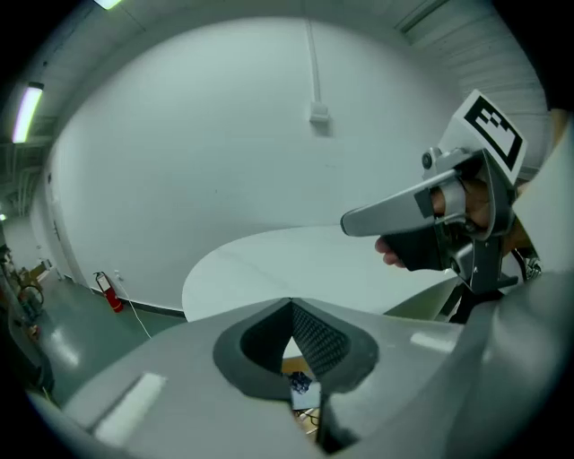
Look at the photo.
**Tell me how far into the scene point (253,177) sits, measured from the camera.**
Somewhere near 24.0 inches.

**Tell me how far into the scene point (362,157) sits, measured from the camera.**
Somewhere near 24.6 inches.

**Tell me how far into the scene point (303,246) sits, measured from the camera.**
Somewhere near 19.1 inches.

